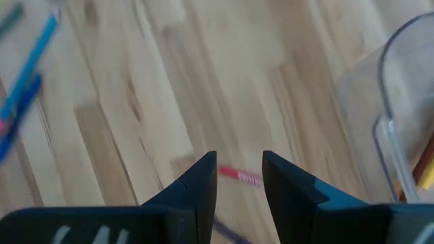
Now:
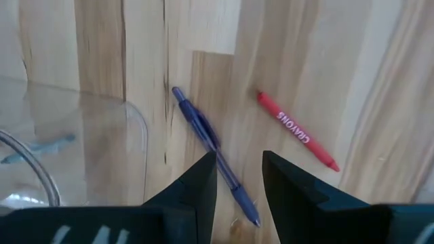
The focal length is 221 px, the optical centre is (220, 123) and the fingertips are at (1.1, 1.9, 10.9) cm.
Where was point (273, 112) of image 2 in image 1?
[234, 175]
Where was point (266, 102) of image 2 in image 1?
[228, 170]
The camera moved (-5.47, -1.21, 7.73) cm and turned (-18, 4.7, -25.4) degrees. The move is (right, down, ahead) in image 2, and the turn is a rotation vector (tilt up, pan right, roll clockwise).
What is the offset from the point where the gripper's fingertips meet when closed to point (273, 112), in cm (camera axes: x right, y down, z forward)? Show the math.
In image 1: (234, 175)
Lens distortion: small
With the camera's turn undone = (234, 175) rotated by (18, -4.7, 25.4) degrees = (208, 104)
Disparity in x = 208 − 273 = -65 px
Pixels from centre = 208 − 220 = -12 px
Depth = (focal length × move right − pixels from centre × move ahead) ÷ disparity = (221 × (-5.47) − (-12) × 7.73) ÷ (-65) = (-1208.87 − (-92.76)) ÷ (-65) = -1116.11 ÷ (-65) = 17.2 cm
Right of the camera = (x − centre x) × depth ÷ focal length = (273 − 220) × 17.2 ÷ 221 = 4.1 cm
Down from the camera = (y − centre y) × depth ÷ focal length = (112 − 123) × 17.2 ÷ 221 = -0.9 cm
From the fingertips = (right, down, depth) − fingertips = (4.1, -0.9, 17.2) − (1.1, 1.9, 10.9) = (3.0, -2.8, 6.3) cm
Between the fingers? no
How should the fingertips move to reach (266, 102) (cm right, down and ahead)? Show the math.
In image 1: (228, 170)
Lens distortion: small
With the camera's turn undone = (228, 170) rotated by (18, -4.7, 25.4) degrees = (205, 97)
Disparity in x = 205 − 266 = -61 px
Pixels from centre = 205 − 220 = -15 px
Depth = (focal length × move right − pixels from centre × move ahead) ÷ disparity = (221 × (-5.47) − (-15) × 7.73) ÷ (-61) = (-1208.87 − (-115.95)) ÷ (-61) = -1092.92 ÷ (-61) = 17.9 cm
Right of the camera = (x − centre x) × depth ÷ focal length = (266 − 220) × 17.9 ÷ 221 = 3.7 cm
Down from the camera = (y − centre y) × depth ÷ focal length = (102 − 123) × 17.9 ÷ 221 = -1.7 cm
From the fingertips = (right, down, depth) − fingertips = (3.7, -1.7, 17.9) − (1.1, 1.9, 10.9) = (2.6, -3.6, 7.0) cm
Between the fingers? no
